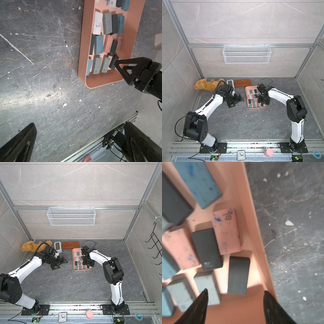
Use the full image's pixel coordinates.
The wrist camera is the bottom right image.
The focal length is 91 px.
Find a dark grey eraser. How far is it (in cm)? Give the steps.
Pixel: (238, 275)
Edges: (237, 294), (240, 256)
Size in the image = √((240 − 237)² + (294 − 256)²) = 38 px
Actual size ≈ 5.0 cm
Distance = focal length × actual size ÷ size in the image = 91 × 5.0 ÷ 38 = 12.0 cm
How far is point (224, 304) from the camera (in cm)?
13.8
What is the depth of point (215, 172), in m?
0.090
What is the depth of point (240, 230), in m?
0.107
